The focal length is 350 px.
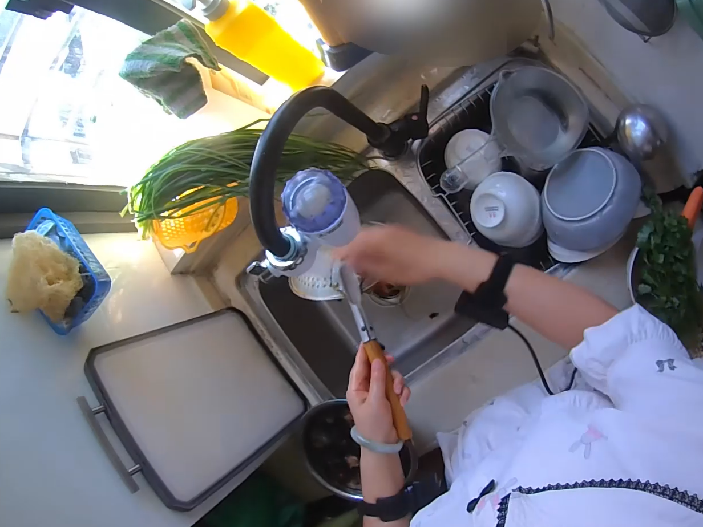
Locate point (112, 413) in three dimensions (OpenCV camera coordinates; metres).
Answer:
(-0.325, 0.198, 0.359)

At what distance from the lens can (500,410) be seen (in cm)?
41.7

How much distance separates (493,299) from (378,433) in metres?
0.219

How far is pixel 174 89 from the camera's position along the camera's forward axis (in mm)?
349

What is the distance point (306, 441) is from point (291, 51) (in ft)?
2.164

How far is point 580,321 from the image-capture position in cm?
31.1

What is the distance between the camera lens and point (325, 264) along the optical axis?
0.494m

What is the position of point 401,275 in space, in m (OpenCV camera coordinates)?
(0.059, 0.013, 0.404)

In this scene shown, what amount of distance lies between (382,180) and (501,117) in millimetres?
337

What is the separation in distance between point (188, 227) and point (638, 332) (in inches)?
27.81

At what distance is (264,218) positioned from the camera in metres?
0.314

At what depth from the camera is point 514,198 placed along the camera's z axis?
0.498 metres

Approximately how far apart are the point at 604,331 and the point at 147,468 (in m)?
0.561

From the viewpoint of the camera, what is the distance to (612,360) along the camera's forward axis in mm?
247

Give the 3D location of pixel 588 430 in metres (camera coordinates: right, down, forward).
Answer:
(0.200, 0.140, 0.220)

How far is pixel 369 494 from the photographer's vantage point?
1.225ft

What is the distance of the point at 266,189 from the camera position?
304 millimetres
